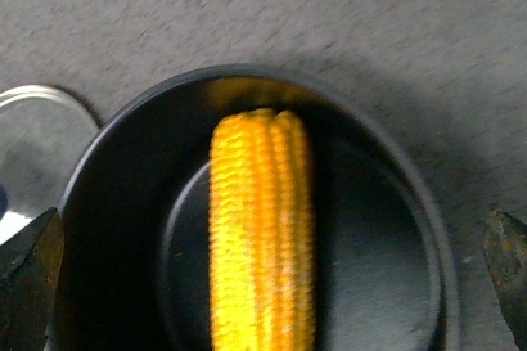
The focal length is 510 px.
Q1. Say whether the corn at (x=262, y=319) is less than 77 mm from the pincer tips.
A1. Nope

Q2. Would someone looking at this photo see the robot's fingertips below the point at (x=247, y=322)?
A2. Nope

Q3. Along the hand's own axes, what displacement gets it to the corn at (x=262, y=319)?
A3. 11 mm right / 124 mm down / 72 mm forward

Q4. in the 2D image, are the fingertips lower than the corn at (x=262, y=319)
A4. Nope

